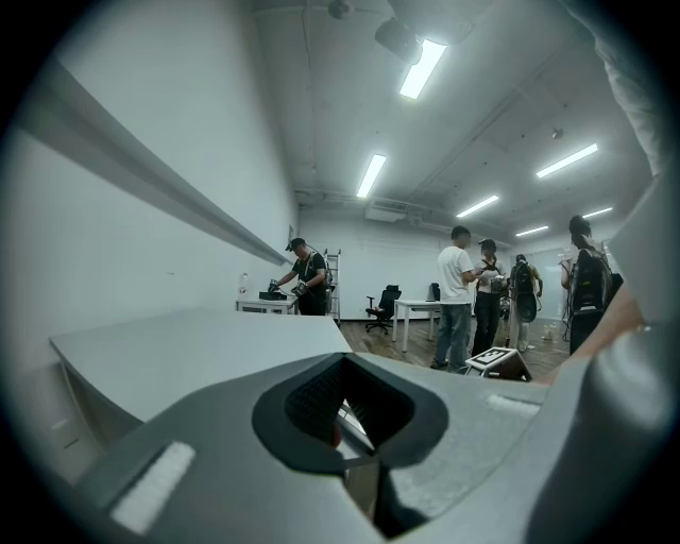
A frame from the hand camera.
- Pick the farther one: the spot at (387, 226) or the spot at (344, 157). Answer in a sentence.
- Between the spot at (387, 226) and the spot at (344, 157), the one lying at greater depth is the spot at (387, 226).
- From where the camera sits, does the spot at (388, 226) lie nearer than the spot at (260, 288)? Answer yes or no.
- No.
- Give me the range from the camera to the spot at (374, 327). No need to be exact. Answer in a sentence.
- In camera coordinates, the spot at (374, 327) has a depth of 3.4 m.
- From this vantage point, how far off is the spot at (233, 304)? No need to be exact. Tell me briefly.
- The depth of the spot at (233, 304) is 1.4 m.
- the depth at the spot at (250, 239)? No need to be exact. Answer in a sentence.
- The distance between the lens and the spot at (250, 239) is 1.7 m.
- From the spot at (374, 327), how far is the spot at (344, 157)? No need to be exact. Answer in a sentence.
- Measured in 3D, the distance from the spot at (374, 327) to the spot at (344, 157) is 3.5 m.
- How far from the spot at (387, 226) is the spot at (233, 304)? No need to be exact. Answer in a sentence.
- As the crow flies, the spot at (233, 304) to the spot at (387, 226) is 4.0 m.
